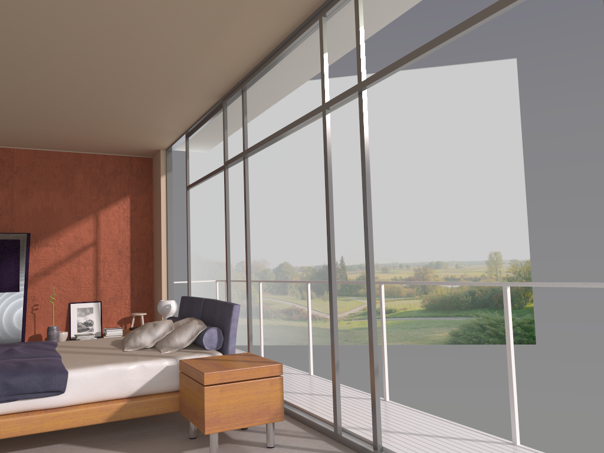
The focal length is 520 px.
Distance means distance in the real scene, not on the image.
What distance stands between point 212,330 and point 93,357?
94 centimetres

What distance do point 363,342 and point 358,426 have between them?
68.1 ft

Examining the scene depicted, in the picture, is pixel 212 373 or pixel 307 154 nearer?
pixel 212 373

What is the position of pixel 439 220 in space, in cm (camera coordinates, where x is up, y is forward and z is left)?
(28, 2370, -621)

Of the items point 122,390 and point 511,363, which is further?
point 122,390

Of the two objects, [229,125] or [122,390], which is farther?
[229,125]

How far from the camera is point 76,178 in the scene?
8135mm

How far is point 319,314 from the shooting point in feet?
80.4

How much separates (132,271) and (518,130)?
1997 cm

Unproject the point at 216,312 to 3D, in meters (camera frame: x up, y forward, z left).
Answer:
(-0.77, 4.67, 0.77)

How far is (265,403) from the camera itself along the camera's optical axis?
354 centimetres

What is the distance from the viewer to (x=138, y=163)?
8.59 meters

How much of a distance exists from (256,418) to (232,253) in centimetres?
2235

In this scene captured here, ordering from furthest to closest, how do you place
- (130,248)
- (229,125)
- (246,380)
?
(130,248)
(229,125)
(246,380)

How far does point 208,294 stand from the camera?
84.4 ft

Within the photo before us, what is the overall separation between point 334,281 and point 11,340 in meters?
5.50

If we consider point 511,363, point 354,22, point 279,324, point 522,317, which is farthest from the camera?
point 279,324

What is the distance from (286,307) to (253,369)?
70.7 ft

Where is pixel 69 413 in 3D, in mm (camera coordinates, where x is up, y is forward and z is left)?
(-1275, 3573, 1589)

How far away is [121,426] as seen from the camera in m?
4.21

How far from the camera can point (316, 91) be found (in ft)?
83.1

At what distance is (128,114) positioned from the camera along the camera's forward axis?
20.8ft

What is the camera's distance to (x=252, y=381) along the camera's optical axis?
3.51 metres
